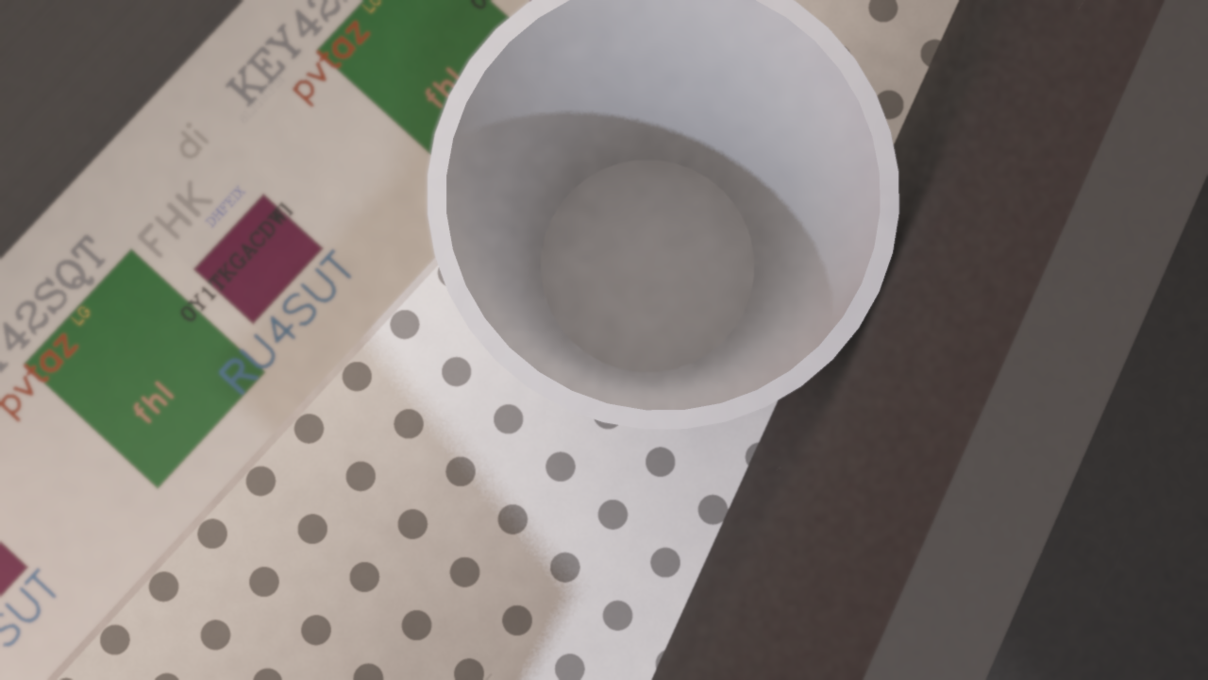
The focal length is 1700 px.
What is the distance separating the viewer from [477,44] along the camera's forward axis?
1.022 m

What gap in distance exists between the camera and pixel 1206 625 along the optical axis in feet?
1.198

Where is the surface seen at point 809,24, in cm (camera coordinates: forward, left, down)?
(27.2, -3.3, -5.1)

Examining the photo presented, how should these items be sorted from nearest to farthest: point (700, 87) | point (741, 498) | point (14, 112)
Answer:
point (700, 87), point (741, 498), point (14, 112)

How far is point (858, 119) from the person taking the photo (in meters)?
0.274

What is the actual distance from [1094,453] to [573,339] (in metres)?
0.116

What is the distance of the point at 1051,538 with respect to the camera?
1.202 ft

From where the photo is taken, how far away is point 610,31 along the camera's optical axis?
0.958 feet

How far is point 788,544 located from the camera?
9.55 inches

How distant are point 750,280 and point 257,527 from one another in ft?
0.394

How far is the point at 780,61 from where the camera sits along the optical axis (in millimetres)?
289

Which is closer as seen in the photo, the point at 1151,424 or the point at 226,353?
the point at 1151,424

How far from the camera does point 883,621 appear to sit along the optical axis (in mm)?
152

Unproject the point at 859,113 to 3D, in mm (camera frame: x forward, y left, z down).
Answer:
(273, -41, -36)

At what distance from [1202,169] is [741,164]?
197mm

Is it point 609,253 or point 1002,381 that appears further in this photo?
point 609,253

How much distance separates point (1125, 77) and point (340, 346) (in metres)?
0.878
